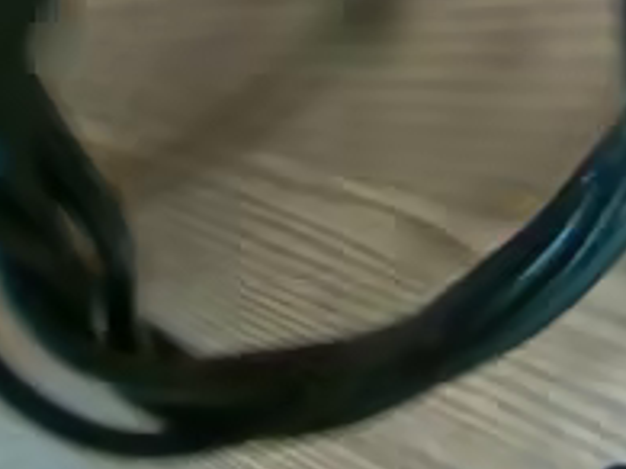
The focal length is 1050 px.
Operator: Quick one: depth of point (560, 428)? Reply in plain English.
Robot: The depth is 29.1cm.
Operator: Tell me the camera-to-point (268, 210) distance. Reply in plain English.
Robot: That's 36.0cm.
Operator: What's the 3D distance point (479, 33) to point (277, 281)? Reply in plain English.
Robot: Roughly 10.8cm.
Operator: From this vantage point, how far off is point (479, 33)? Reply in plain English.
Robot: 30.7cm.
